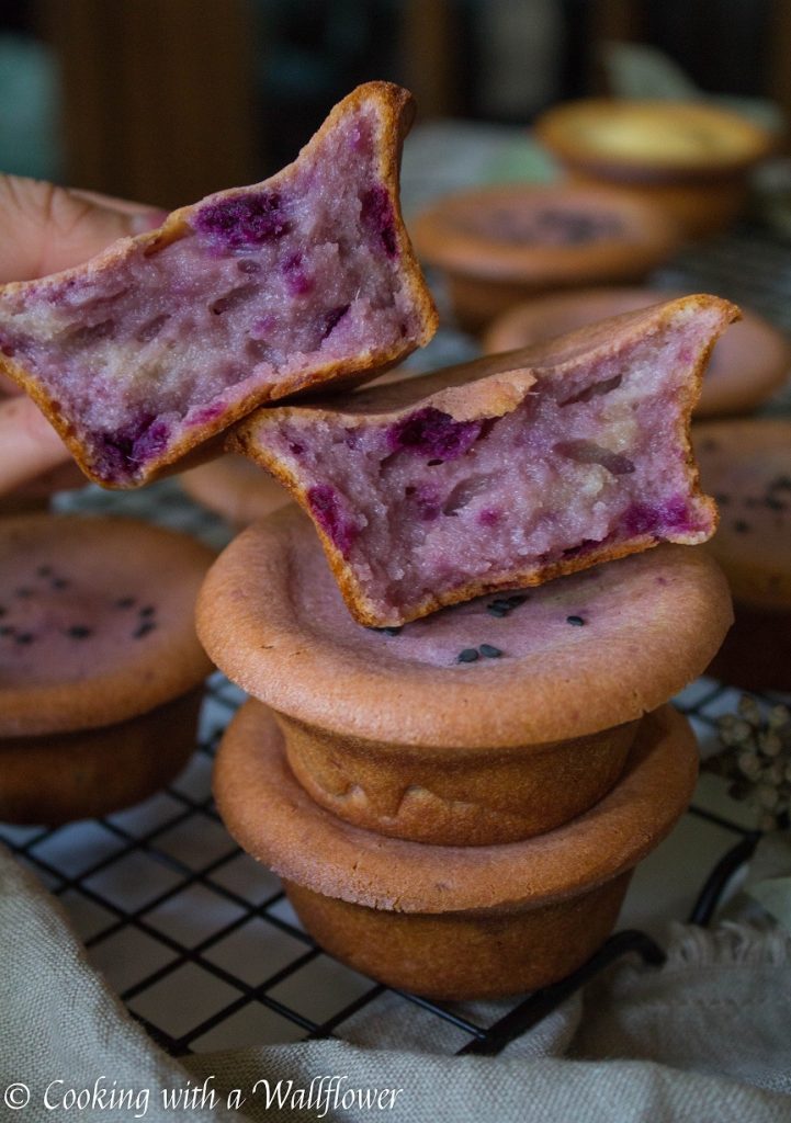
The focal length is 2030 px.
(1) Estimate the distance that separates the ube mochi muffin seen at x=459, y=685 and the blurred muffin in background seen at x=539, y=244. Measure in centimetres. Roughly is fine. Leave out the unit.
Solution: 30
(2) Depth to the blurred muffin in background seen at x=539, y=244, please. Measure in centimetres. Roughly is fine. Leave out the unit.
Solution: 58
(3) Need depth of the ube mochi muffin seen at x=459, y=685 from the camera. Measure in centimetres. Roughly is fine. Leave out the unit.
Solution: 30
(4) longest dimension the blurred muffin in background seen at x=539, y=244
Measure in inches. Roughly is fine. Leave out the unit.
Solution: 3
